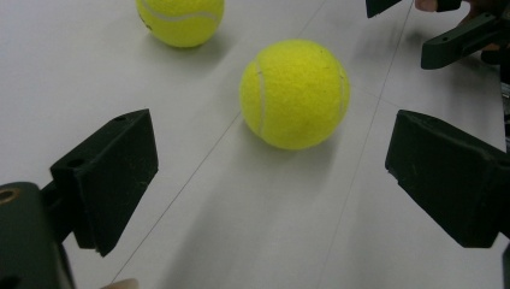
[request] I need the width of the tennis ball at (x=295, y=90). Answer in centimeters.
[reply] 6.2 cm
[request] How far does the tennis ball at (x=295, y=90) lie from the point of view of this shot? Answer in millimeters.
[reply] 133 mm
